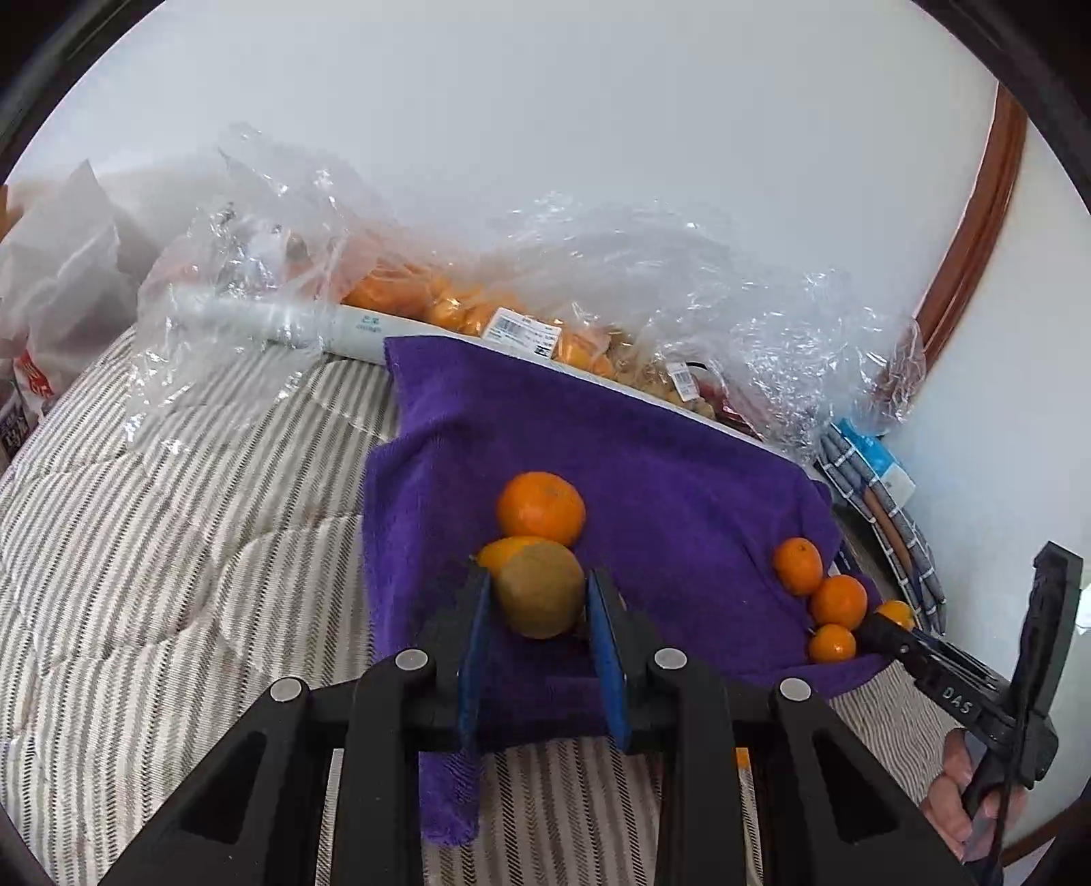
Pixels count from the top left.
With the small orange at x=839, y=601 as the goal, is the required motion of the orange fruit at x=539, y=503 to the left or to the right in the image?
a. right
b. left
a
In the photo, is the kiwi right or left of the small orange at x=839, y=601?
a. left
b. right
a
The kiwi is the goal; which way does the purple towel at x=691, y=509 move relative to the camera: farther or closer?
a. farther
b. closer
b
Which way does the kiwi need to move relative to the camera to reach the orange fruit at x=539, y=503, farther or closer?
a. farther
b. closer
a
